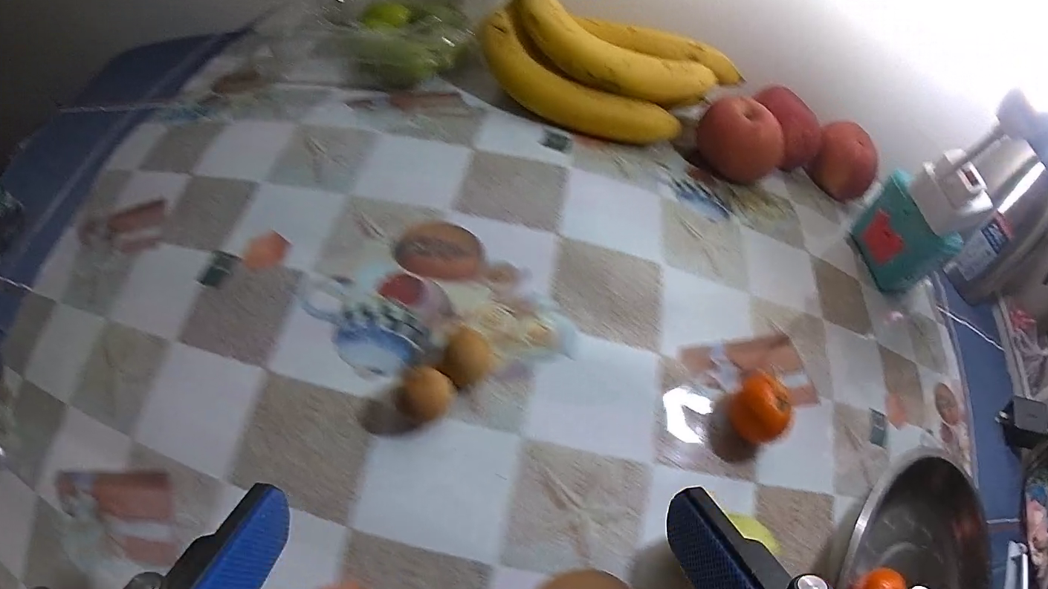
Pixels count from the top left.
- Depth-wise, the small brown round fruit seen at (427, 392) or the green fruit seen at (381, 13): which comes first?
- The small brown round fruit.
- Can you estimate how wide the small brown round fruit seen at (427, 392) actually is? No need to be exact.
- 24 mm.
